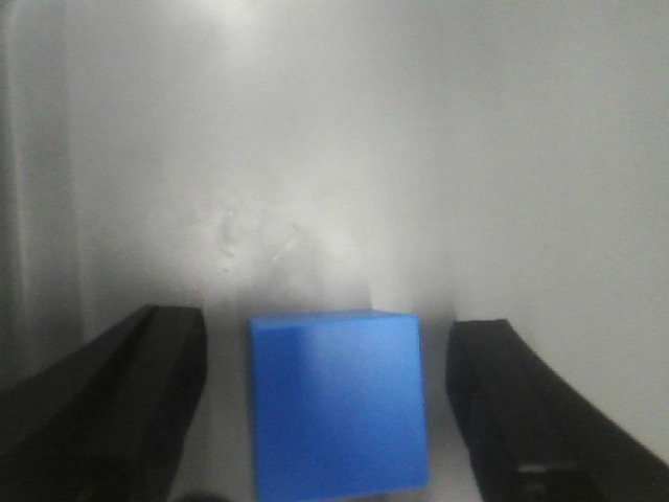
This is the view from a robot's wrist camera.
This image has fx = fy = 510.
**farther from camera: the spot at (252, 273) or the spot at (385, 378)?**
The spot at (252, 273).

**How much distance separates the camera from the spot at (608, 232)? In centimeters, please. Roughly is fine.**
16 cm or so.

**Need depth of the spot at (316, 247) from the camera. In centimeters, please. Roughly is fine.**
14 cm.

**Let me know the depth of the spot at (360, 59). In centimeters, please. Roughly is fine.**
The camera is 15 cm from the spot at (360, 59).

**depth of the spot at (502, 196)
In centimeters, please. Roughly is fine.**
The camera is 15 cm from the spot at (502, 196).

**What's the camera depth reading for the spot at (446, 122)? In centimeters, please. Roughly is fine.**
I'd estimate 15 cm.

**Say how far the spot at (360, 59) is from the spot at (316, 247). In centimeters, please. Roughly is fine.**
The distance is about 6 cm.

